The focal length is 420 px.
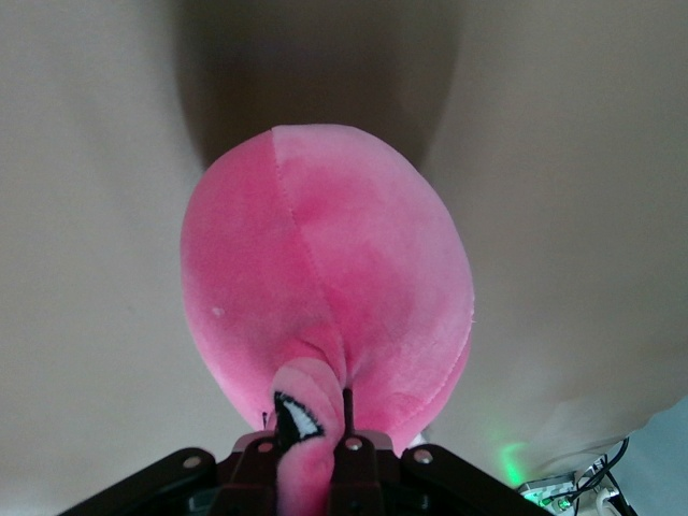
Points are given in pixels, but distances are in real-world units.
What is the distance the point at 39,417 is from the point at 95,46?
1.222 ft

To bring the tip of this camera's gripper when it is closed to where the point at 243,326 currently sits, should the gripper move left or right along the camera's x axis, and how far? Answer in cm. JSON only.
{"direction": "left", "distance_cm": 2.6}

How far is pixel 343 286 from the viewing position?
147 millimetres

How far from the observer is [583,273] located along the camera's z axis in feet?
1.44

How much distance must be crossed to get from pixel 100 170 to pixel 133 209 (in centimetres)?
3.2

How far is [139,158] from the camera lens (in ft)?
0.80

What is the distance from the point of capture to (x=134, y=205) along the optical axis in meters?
0.26

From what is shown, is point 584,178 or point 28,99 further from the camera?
point 584,178

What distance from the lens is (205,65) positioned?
215mm

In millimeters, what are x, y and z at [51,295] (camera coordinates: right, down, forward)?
(-214, 26, 299)

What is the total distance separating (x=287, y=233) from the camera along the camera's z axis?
150mm

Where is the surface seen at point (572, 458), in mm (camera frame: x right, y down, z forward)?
(552, 486, 1007)

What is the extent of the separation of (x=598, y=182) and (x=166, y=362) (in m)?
0.41

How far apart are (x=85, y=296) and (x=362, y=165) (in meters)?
0.25

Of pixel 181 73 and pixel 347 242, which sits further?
pixel 181 73

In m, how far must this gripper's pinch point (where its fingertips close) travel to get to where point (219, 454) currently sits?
0.46

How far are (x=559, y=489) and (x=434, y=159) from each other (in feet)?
3.67

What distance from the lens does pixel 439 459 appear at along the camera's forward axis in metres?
0.11

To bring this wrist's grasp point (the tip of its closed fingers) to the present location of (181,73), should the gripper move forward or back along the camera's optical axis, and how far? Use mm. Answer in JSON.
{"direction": "forward", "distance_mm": 52}

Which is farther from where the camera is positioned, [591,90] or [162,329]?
[162,329]

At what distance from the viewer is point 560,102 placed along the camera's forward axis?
11.07 inches

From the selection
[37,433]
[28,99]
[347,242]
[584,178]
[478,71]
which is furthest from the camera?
[37,433]

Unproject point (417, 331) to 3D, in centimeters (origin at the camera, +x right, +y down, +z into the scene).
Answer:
(2.7, 2.7, 15.9)

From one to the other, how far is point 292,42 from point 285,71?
0.61 inches

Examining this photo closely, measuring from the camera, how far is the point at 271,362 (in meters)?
0.15

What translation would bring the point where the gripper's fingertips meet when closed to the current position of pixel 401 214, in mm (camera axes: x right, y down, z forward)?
(32, -78, 0)

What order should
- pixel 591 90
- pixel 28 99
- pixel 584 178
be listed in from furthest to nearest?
pixel 584 178 → pixel 591 90 → pixel 28 99
